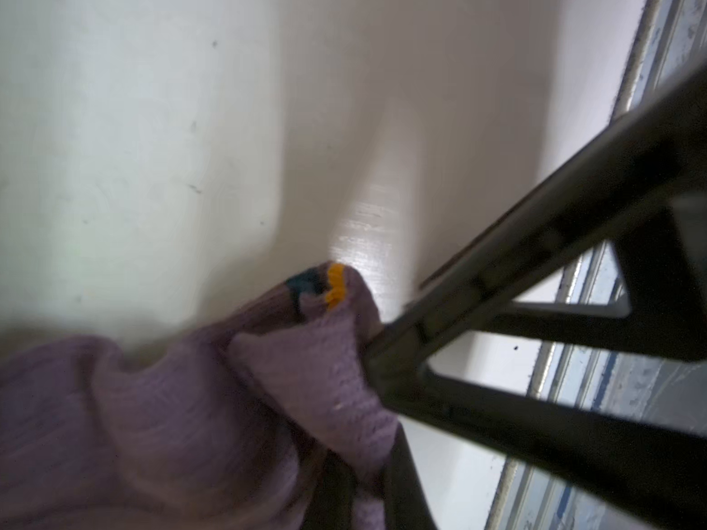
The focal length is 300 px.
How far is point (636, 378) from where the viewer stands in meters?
0.19

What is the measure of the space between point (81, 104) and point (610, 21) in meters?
0.19

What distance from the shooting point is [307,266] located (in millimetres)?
95

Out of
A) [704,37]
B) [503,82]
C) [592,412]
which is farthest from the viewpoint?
[704,37]

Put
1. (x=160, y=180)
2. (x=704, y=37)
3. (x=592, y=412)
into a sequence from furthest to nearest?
(x=704, y=37) → (x=160, y=180) → (x=592, y=412)

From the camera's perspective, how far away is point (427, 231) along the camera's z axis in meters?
0.11

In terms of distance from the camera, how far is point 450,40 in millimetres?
96

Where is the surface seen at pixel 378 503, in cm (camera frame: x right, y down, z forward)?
(0.6, 5.5, 7.4)

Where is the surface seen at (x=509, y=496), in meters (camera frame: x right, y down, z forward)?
(0.090, 0.124, 0.166)

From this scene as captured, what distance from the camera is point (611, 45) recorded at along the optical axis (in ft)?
0.41

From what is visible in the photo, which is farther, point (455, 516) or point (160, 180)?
point (455, 516)

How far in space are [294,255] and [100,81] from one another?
55mm

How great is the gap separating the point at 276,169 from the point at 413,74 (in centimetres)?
5.2

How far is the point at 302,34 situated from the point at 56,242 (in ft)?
0.24

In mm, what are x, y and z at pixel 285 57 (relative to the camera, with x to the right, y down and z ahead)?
(-17, -50, 79)

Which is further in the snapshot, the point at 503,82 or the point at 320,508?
the point at 503,82

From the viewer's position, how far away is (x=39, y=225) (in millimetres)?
69

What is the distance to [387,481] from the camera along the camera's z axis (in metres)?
0.07

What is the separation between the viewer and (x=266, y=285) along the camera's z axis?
91 millimetres

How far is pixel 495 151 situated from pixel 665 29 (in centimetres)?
11.5

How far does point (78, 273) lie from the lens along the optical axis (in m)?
0.07

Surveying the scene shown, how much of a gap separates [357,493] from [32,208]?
9.3 centimetres

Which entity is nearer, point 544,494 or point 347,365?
point 347,365
